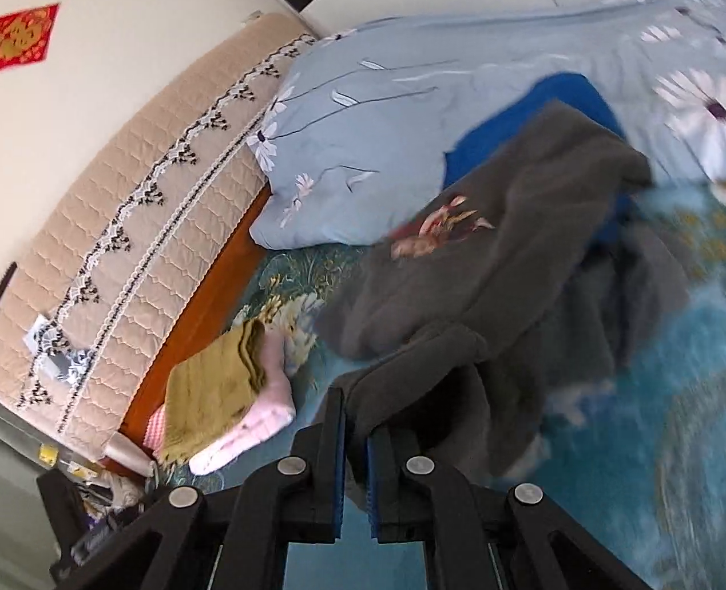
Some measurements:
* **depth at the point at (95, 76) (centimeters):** 73
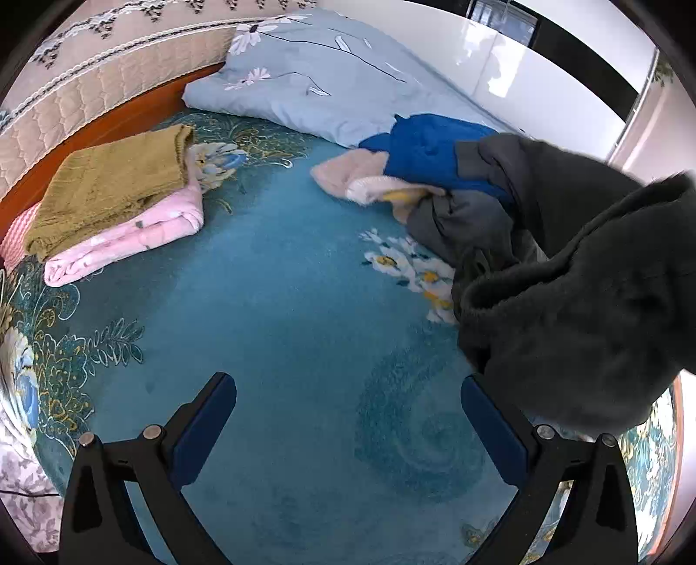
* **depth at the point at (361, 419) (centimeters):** 23
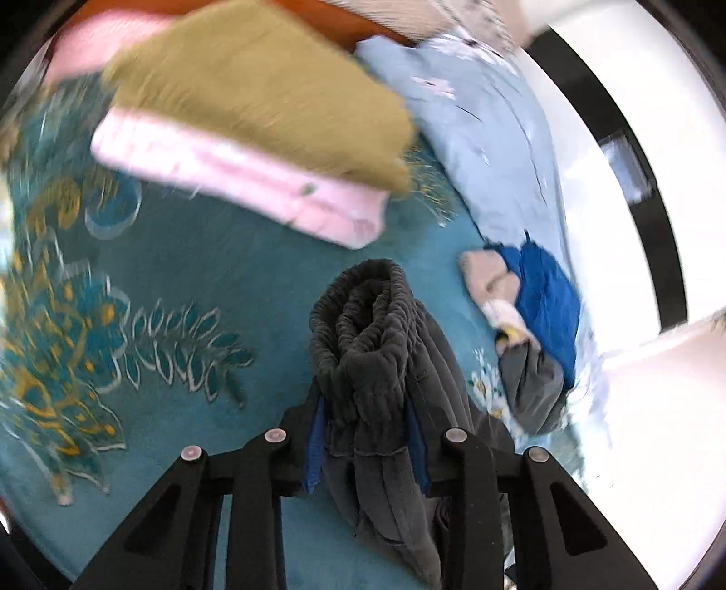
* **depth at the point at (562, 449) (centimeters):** 51
